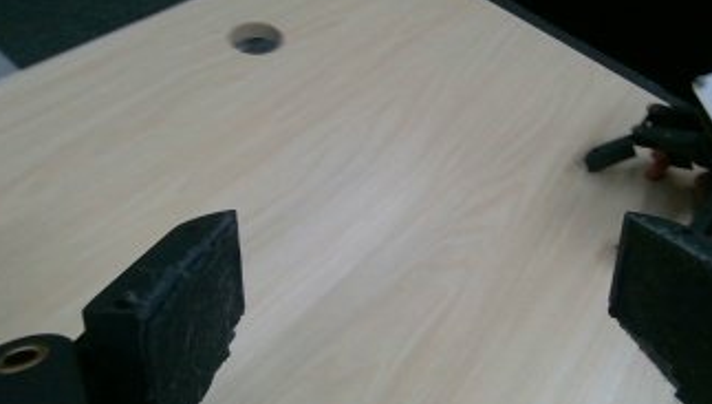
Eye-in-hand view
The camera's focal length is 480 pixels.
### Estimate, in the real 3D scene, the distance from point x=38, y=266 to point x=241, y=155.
About 14.8 cm, straight-line.

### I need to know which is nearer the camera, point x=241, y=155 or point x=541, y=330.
Point x=541, y=330 is the nearer one.

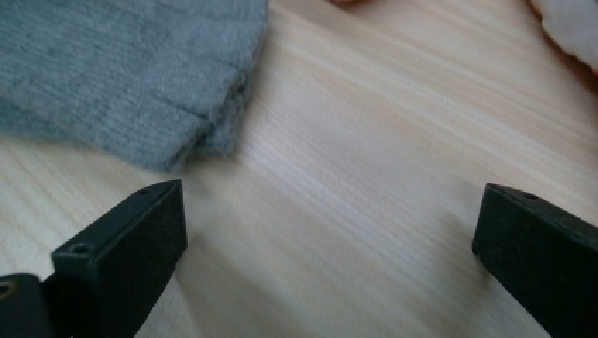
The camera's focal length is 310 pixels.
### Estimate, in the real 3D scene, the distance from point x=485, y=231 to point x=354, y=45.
About 9.4 cm, straight-line.

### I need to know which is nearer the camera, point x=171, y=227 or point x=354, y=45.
Point x=171, y=227 is the nearer one.

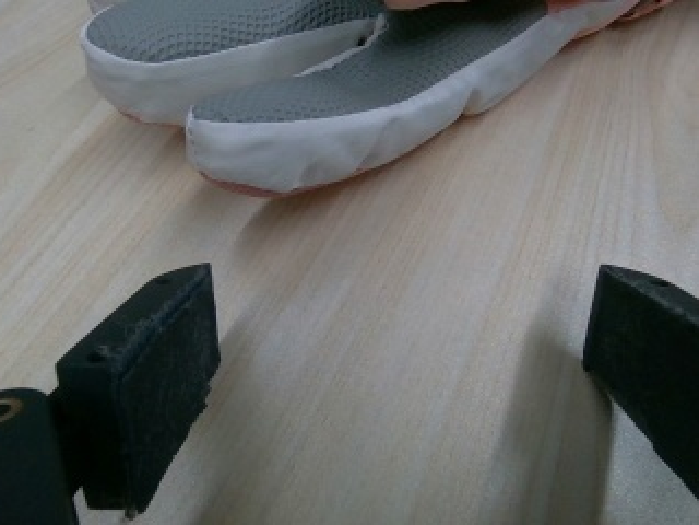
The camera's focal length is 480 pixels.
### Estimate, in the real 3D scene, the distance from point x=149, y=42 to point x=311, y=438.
About 9.1 cm, straight-line.

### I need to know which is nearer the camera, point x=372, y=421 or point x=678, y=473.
Point x=678, y=473 is the nearer one.

